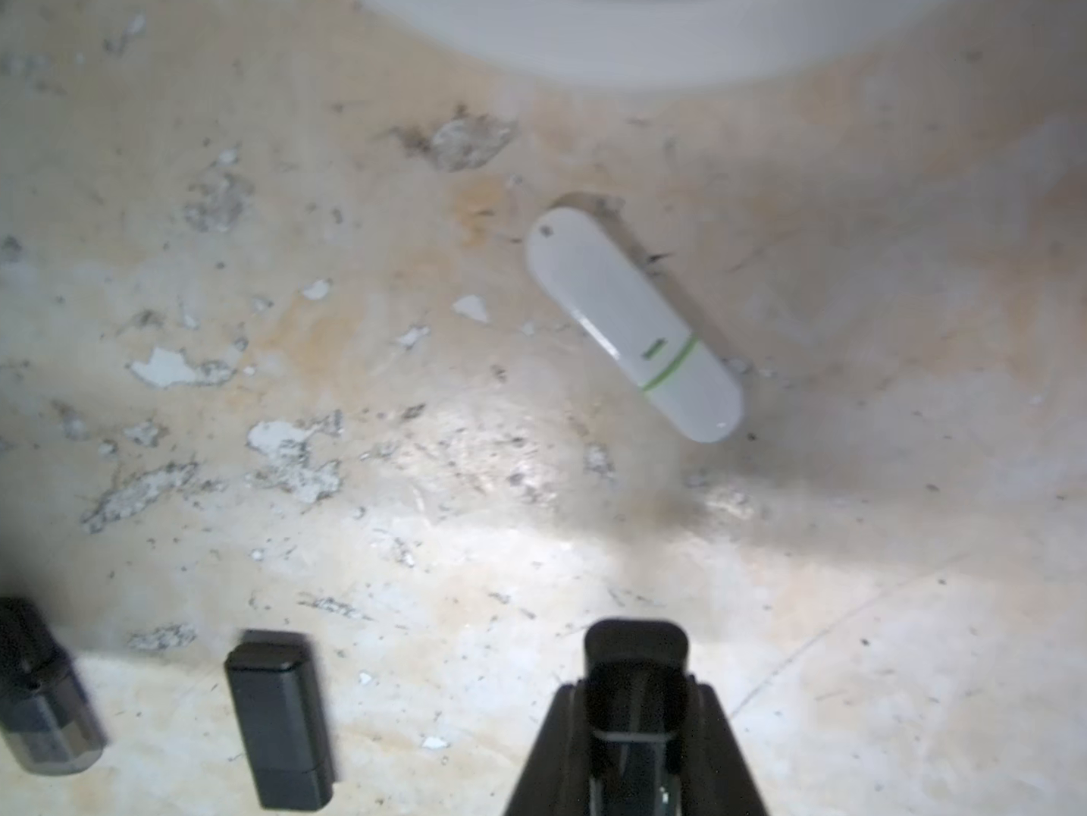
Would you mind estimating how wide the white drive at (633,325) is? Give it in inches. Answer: roughly 0.7 inches
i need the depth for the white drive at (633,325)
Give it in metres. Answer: roughly 0.115 metres
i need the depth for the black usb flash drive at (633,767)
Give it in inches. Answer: roughly 2.8 inches
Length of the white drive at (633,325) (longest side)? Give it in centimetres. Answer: roughly 6.3 centimetres
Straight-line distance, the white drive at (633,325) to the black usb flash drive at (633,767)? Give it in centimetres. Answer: roughly 7.9 centimetres
